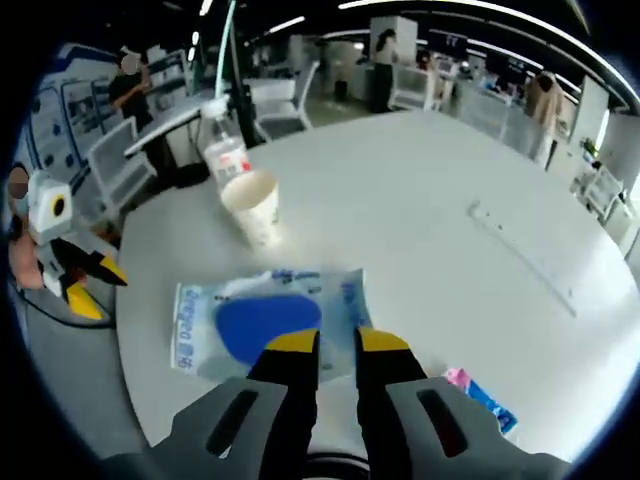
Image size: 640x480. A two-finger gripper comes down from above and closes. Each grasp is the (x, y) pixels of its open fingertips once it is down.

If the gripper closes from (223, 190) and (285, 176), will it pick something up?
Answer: No

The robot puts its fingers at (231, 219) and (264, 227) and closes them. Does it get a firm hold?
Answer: No

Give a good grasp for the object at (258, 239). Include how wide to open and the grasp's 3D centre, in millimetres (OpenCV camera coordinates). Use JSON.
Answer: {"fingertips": [[222, 222], [288, 197]], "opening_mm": 85, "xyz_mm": [-87, -30, 237]}

